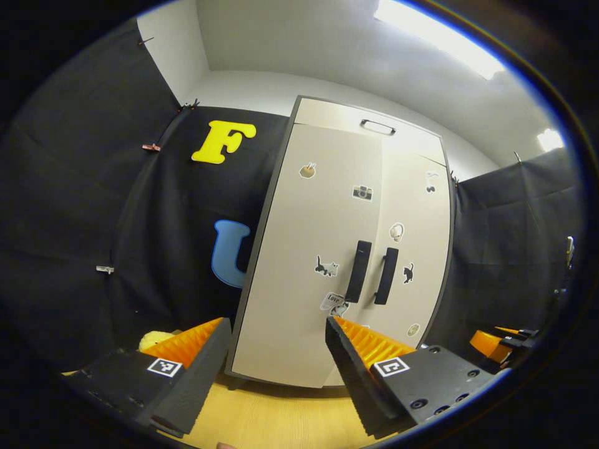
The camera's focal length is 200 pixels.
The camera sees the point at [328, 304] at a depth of 16 in.
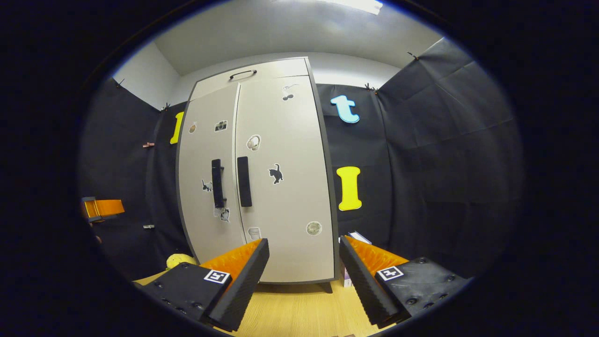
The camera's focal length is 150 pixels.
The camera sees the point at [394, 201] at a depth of 34 in.
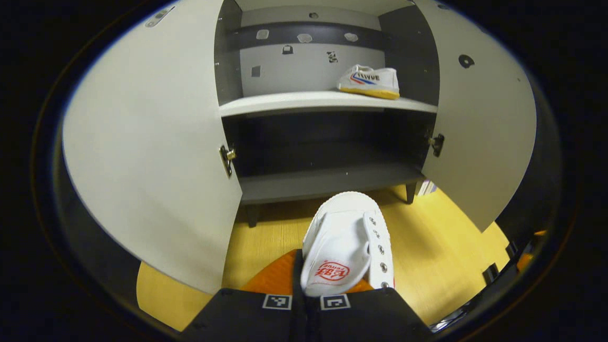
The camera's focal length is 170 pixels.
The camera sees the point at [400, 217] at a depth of 16 in.
